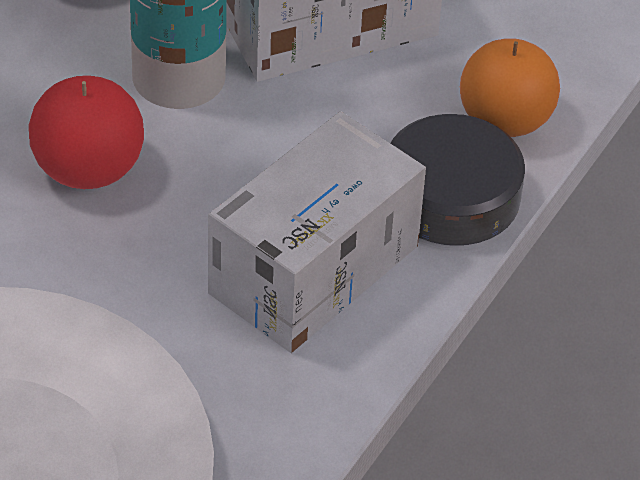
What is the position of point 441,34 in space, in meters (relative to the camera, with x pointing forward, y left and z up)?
(1.596, -0.080, 0.135)

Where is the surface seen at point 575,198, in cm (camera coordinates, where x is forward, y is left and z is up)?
(267.0, -28.1, 4.6)

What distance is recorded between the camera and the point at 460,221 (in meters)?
1.452

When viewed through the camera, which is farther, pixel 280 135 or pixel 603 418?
pixel 603 418

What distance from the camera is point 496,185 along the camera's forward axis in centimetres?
146.0

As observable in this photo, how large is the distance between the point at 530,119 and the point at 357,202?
16.2cm

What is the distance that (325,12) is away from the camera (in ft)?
5.043

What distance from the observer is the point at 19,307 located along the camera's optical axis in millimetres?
1405

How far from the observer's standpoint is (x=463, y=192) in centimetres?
145.5

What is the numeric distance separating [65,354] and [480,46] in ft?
1.222

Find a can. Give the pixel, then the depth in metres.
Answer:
(464,177), 1.464 metres

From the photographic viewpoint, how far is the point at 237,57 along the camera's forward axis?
1.575 m

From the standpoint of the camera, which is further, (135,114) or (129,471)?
(135,114)

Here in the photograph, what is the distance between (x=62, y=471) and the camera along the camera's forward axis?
134.7cm

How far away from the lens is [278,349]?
1.415 m

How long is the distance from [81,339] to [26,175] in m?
0.149

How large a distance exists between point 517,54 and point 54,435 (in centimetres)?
37.9

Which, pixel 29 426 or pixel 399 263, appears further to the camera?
pixel 399 263
